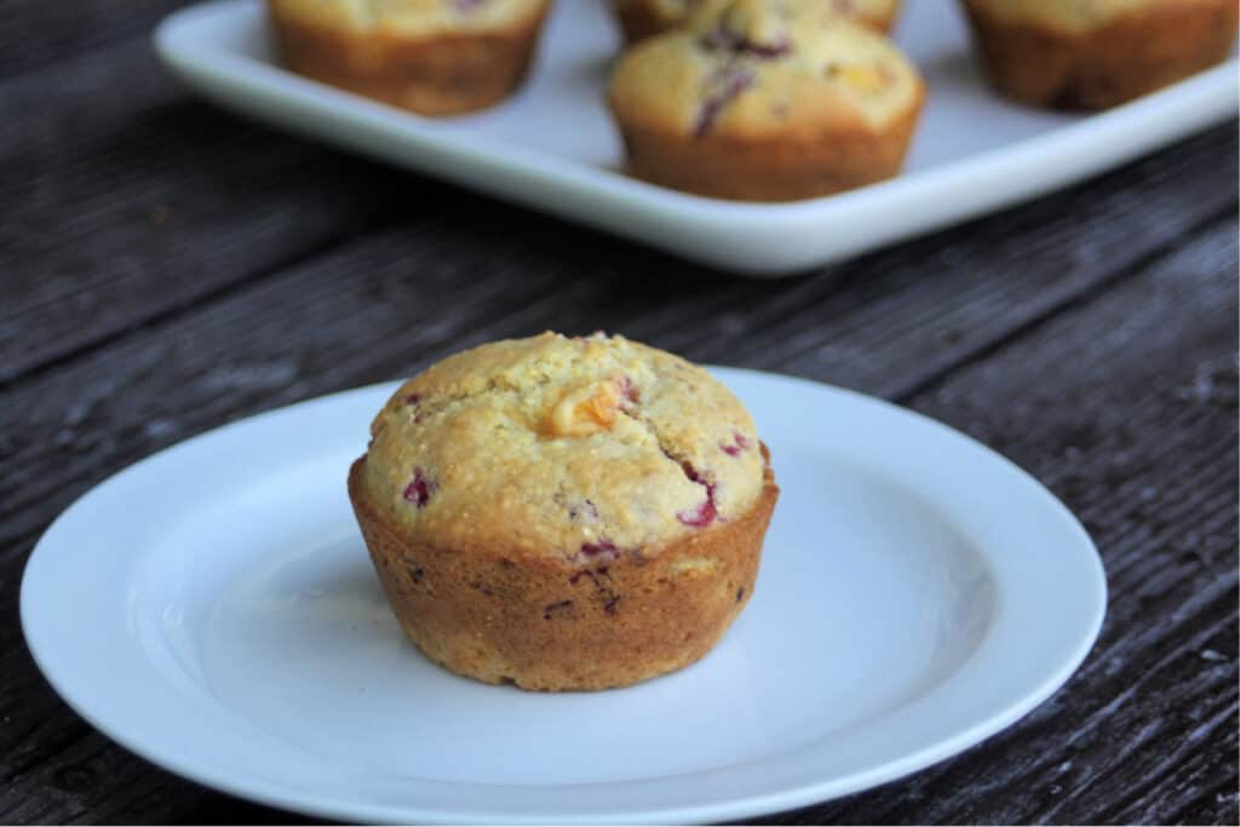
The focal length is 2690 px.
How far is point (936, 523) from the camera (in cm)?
49.0
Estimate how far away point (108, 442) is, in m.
0.56
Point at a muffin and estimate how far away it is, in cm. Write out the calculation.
Pixel: (564, 511)
Endpoints: (356, 507), (769, 515)
Size in the image = √((769 - 356)² + (515 - 507)²) = 413 px
Real size ≈ 7.0 cm
Distance from the camera = focal length × real size / size in the image = 2690 × 7.0 / 413 = 45.6 cm
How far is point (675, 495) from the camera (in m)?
0.45
